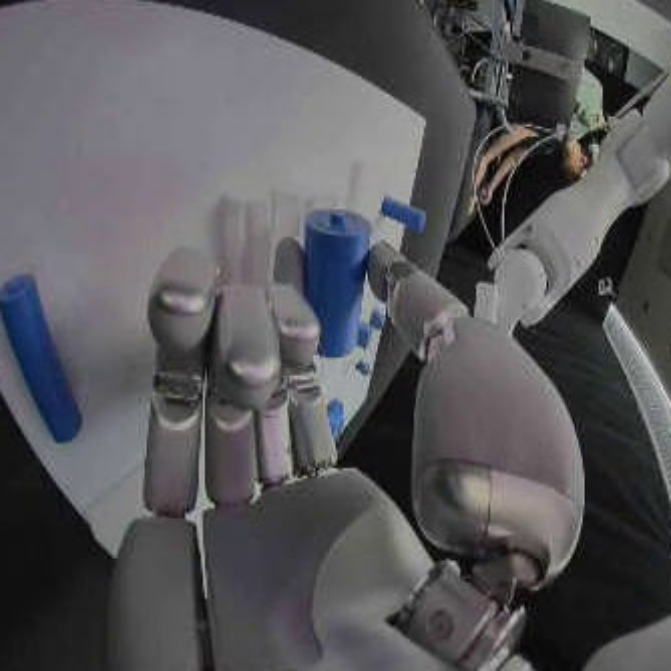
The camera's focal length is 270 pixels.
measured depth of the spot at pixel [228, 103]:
3.8 inches
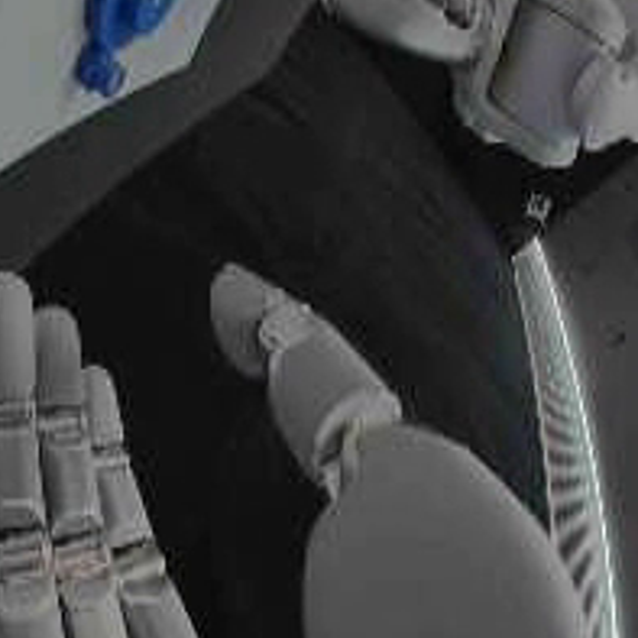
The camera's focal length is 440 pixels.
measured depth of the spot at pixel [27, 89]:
6.3 inches
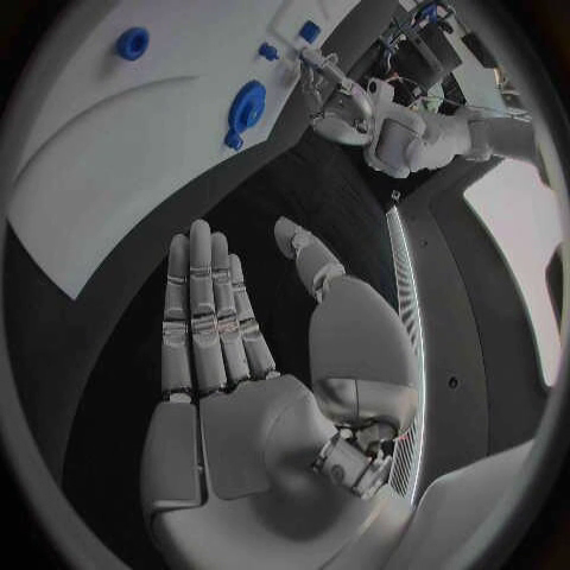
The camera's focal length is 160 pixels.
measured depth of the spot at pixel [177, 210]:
8.1 inches
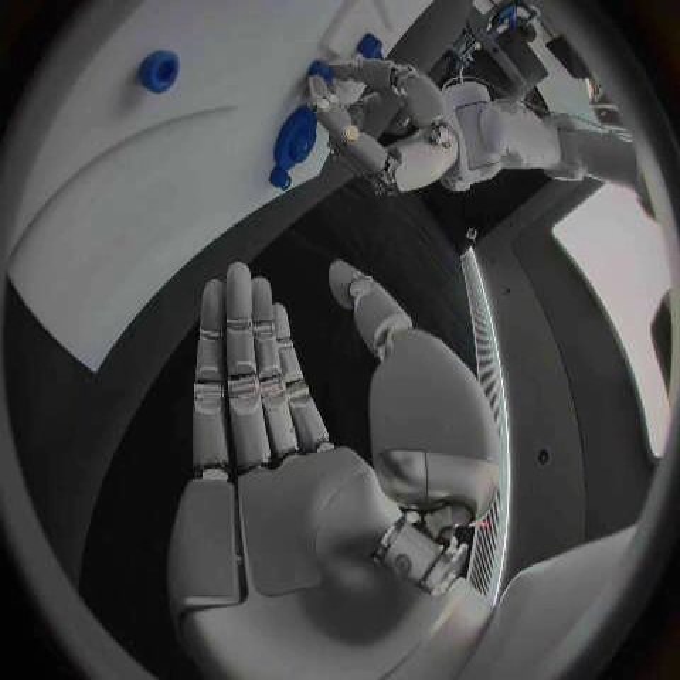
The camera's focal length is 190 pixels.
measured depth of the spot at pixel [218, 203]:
5.3 inches
